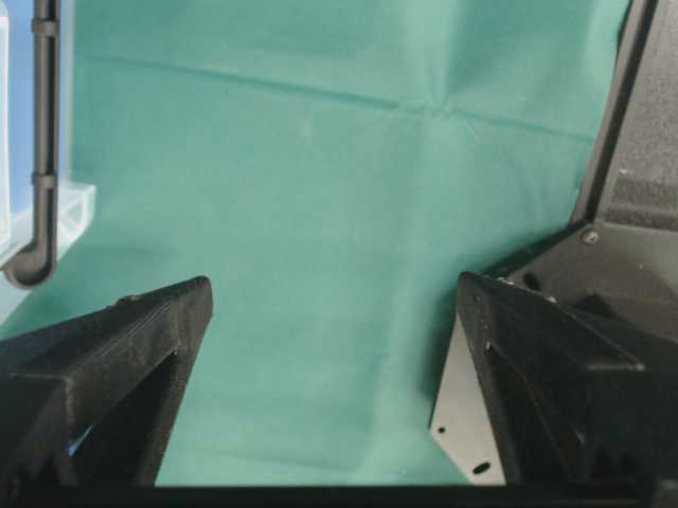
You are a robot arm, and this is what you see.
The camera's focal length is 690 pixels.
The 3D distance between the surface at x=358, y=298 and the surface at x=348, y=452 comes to 11.1 cm.
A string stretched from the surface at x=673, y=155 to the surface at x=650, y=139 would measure 1.7 cm.
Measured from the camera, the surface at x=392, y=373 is 43.4 cm away.
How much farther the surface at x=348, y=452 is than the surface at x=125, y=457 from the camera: 33.5 cm.
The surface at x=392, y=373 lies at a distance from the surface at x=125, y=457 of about 32.4 cm.
